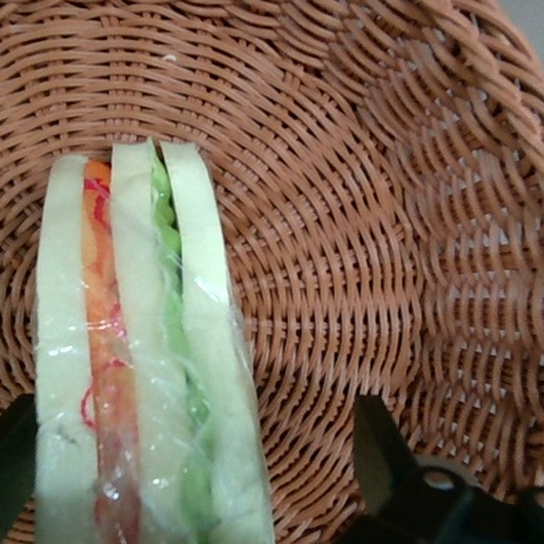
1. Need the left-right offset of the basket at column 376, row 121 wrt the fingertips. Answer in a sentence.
The TCP must translate sideways to align with the basket at column 376, row 121, by 5.7 centimeters to the right.
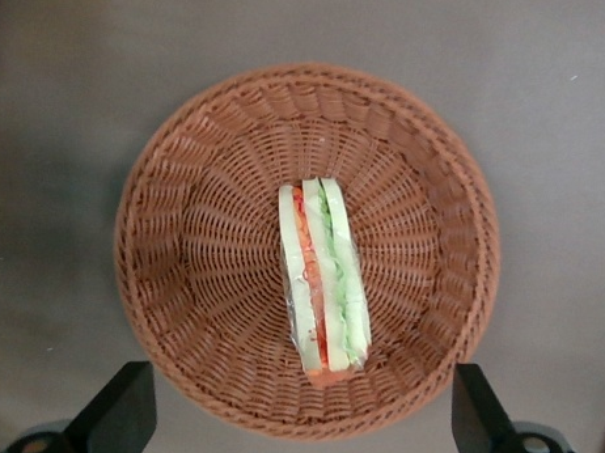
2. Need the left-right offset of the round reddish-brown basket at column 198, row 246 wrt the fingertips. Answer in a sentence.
The TCP must translate sideways to align with the round reddish-brown basket at column 198, row 246, by 11.1 centimeters to the left.
